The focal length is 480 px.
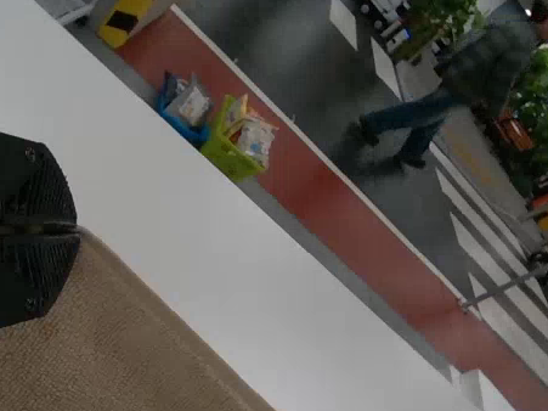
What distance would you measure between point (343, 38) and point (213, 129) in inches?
184.07

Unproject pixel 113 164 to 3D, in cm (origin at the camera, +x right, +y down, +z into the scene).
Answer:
(-12.1, -3.1, 35.2)

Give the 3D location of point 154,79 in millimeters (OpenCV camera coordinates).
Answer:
(-538, -566, 2141)

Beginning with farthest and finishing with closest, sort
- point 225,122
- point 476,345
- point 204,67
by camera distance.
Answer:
point 476,345, point 204,67, point 225,122

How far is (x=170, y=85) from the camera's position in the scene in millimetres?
1979

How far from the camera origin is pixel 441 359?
272.4 cm

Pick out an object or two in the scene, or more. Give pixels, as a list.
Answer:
- towel [141,404]

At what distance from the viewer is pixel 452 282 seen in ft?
12.09

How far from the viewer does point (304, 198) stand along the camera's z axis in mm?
2580

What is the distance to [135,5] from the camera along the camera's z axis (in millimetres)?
1923

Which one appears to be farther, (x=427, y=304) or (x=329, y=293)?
(x=427, y=304)

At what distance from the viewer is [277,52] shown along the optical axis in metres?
3.75

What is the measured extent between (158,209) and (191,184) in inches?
2.21

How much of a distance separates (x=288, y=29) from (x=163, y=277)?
173.92 inches

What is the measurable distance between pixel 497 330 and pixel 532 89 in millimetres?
7855

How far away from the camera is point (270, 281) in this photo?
0.42m

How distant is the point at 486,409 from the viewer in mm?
2178

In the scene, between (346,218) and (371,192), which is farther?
(371,192)
